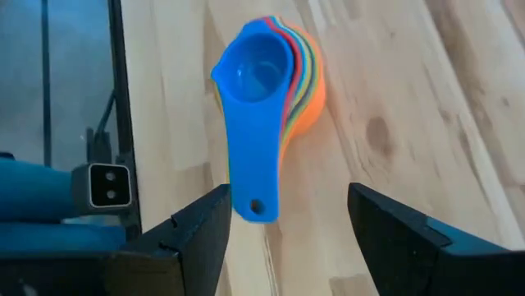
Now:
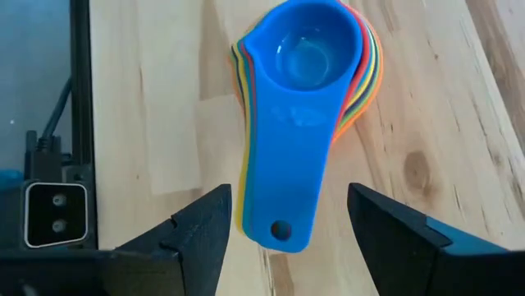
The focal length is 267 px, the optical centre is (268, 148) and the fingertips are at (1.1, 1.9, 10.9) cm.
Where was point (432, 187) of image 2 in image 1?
[391, 146]
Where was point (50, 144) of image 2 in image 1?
[102, 137]
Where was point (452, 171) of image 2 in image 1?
[407, 130]
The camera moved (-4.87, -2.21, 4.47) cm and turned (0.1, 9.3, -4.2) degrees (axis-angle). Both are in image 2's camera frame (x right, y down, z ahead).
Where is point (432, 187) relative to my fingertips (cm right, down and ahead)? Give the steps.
In image 1: (391, 146)
Lens distortion: small
Corrected for the turn = (391, 146) rotated by (-0.1, -9.3, 4.2) degrees = (342, 154)
Parallax in x = 342 - 432 = -90 px
Pixels from centre = 342 - 268 = 74 px
Depth = (focal length · move right - pixels from centre · move ahead) / parallax = (267 · (-4.87) - 74 · 4.47) / (-90) = (-1300.29 - 330.78) / (-90) = -1631.07 / (-90) = 18.1 cm
Right of the camera ≈ 11.3 cm
Down from the camera ≈ 2.7 cm
Offset = (right, down, depth) - fingertips = (11.3, 2.7, 18.1) - (1.1, 1.9, 10.9) = (10.2, 0.8, 7.2) cm
Between the fingers? no
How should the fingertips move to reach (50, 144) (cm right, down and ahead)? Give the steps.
In image 1: (102, 137)
Lens distortion: small
Corrected for the turn = (102, 137) rotated by (-0.1, -9.3, 4.2) degrees = (36, 121)
Parallax in y = 121 - 144 = -23 px
Pixels from centre = 121 - 148 = -27 px
Depth = (focal length · move down - pixels from centre · move ahead) / parallax = (267 · (-2.21) - (-27) · 4.47) / (-23) = (-590.07 - (-120.69)) / (-23) = -469.38 / (-23) = 20.4 cm
Right of the camera ≈ -16.9 cm
Down from the camera ≈ -0.3 cm
Offset = (right, down, depth) - fingertips = (-16.9, -0.3, 20.4) - (1.1, 1.9, 10.9) = (-18.0, -2.2, 9.5) cm
Between the fingers? no
